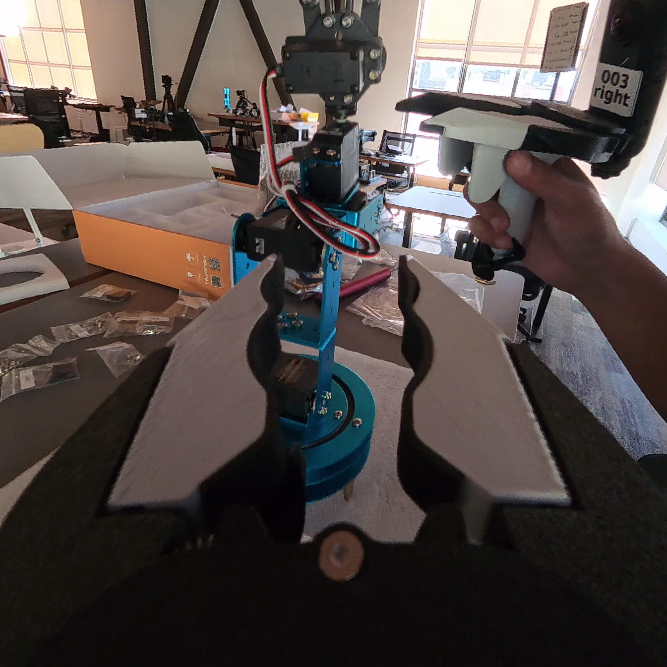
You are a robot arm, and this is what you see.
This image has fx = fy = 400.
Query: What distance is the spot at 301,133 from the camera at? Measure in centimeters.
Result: Approximately 465.3 centimeters.
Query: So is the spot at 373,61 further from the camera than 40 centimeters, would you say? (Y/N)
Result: N.
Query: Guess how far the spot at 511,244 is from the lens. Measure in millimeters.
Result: The camera is 310 millimeters from the spot at 511,244.
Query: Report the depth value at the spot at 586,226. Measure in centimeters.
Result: 27.7 centimeters from the camera.
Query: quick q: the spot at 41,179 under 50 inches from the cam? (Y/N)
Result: Y.
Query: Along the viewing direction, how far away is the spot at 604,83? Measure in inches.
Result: Roughly 10.5 inches from the viewpoint.
